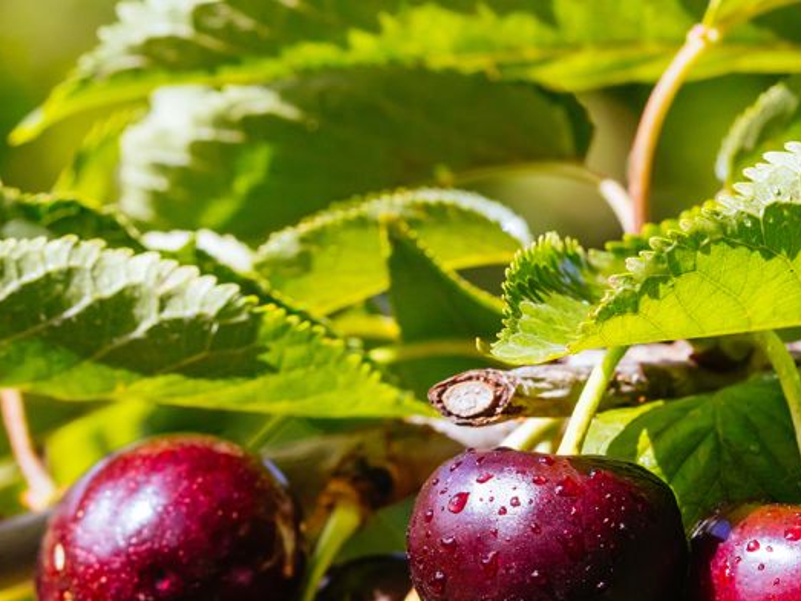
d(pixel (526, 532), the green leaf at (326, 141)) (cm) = 10
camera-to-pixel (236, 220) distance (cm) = 29
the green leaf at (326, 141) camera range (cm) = 28
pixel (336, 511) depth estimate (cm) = 24
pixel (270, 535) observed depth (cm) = 23
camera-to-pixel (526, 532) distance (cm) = 20
